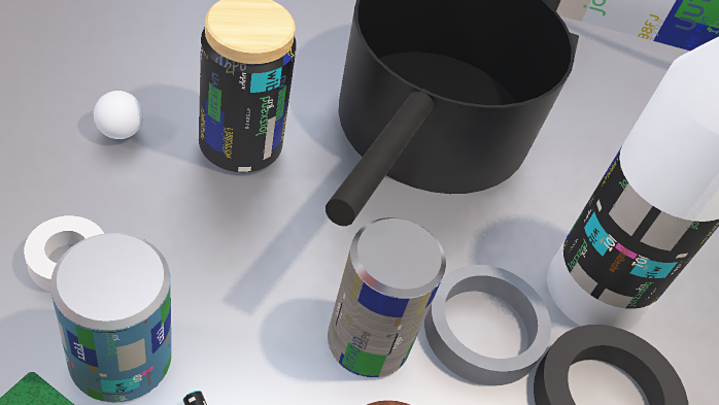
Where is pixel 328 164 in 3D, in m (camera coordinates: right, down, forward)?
(-0.029, -0.035, 0.760)

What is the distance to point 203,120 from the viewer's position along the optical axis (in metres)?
0.703

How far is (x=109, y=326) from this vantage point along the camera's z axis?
1.646ft

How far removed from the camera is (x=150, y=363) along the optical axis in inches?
22.00

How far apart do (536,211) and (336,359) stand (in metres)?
0.253

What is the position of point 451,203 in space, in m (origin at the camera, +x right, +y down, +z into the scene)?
(0.084, 0.001, 0.755)

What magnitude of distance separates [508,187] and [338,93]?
192 millimetres

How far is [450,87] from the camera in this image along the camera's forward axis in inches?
33.43

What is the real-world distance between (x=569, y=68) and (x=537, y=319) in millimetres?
223

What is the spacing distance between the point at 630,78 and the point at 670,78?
1.274ft

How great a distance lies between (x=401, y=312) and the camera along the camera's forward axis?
1.816 ft

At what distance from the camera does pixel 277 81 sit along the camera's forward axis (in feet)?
2.161

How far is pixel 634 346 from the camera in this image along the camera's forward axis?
0.660 metres

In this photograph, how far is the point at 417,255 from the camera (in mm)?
557

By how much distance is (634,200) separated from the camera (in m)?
0.587

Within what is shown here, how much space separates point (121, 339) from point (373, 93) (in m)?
0.312

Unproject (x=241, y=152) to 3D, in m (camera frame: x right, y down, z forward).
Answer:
(-0.102, -0.044, 0.708)

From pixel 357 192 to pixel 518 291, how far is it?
0.640ft
